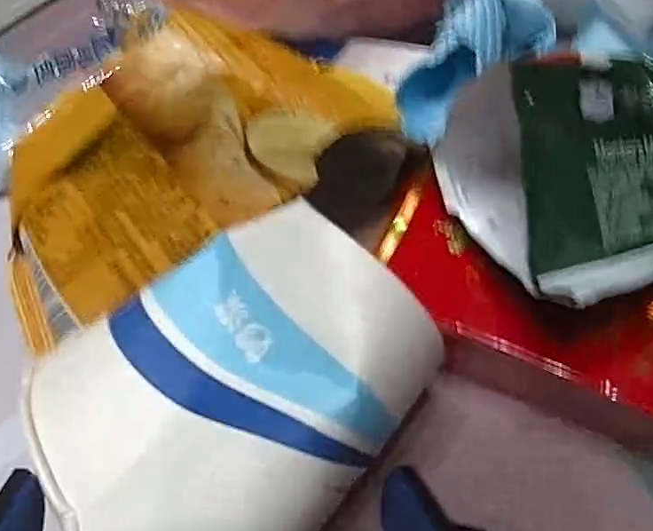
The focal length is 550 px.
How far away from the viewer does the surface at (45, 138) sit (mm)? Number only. 135
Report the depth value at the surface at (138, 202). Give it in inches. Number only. 5.3
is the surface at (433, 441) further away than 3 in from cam Yes
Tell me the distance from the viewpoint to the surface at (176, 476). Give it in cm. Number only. 9.2
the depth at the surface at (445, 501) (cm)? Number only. 11.5
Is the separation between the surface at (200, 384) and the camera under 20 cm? Yes
